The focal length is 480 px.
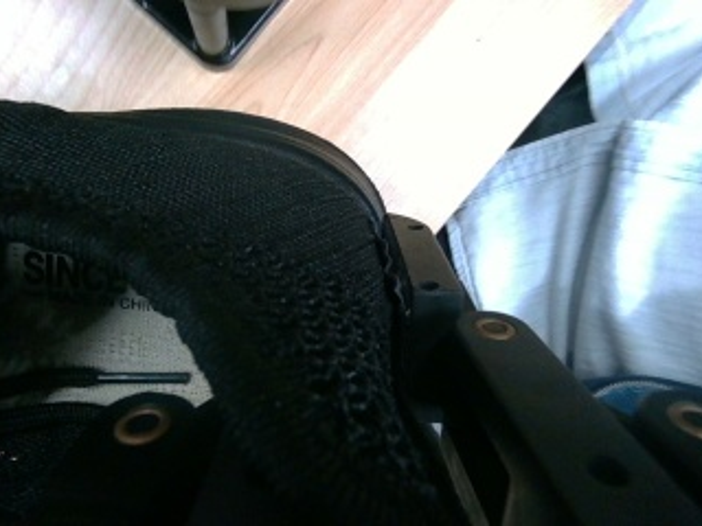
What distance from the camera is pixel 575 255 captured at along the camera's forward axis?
34.8cm

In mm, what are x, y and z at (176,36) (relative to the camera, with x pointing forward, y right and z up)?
(239, -89, 115)

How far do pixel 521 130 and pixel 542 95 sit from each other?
0.082 ft

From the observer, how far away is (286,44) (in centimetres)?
25.5

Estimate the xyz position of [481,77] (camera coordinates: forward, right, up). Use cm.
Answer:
(28.2, 7.7, 10.9)

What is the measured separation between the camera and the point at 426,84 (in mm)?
276

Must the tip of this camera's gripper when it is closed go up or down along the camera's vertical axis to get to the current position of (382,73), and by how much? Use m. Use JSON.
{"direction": "up", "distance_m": 0.109}

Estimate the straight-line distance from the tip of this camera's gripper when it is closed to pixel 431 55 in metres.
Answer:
0.21

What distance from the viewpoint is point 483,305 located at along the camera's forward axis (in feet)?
1.22

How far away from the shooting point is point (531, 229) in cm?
36.7

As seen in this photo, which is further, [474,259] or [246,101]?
[474,259]

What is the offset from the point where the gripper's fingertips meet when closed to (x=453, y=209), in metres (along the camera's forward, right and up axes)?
(0.180, 0.055, 0.035)

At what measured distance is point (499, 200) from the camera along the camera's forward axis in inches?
14.46

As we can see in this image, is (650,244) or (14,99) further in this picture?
(650,244)

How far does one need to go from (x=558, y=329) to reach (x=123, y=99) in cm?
32.3

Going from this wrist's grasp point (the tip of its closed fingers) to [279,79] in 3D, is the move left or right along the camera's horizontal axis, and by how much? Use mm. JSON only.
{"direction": "left", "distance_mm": 46}

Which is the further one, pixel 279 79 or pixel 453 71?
pixel 453 71

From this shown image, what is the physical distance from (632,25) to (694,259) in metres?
0.20

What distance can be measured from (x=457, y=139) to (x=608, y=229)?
127mm

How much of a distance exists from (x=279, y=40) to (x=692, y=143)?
26.8 cm

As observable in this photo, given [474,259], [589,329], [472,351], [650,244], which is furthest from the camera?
[474,259]

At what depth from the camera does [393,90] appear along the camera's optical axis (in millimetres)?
272

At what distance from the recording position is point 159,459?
0.06m

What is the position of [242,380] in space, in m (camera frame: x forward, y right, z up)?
(0.059, -0.013, -0.015)

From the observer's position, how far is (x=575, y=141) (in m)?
0.36

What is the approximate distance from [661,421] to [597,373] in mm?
313

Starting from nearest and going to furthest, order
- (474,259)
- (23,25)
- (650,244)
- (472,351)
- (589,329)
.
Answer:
(472,351)
(23,25)
(650,244)
(589,329)
(474,259)
